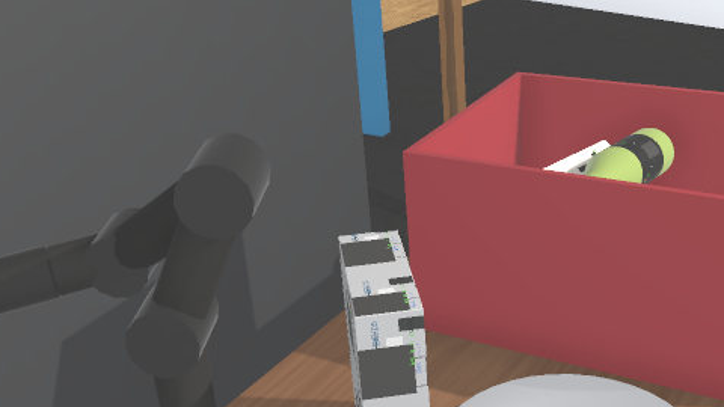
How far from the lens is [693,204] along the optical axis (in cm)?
99.9

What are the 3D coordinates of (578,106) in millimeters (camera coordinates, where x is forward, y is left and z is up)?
(1347, -273, 123)

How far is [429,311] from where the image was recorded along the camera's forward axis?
1.223m

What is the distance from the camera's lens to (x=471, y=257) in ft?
3.810

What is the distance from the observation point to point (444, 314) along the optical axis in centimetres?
121.3

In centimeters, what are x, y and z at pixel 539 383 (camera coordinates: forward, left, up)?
(108.8, -18.2, -18.5)

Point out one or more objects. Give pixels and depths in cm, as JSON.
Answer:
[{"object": "bottle", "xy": [634, 157], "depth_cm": 118.1}]

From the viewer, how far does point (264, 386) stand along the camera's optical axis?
1.156 meters

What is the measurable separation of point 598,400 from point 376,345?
11.67 inches

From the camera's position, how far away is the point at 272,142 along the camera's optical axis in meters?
1.718

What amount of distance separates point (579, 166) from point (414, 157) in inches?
8.36

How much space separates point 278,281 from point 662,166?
0.753 meters

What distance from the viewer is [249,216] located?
2.751 feet

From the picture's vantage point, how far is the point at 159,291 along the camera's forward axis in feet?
2.950
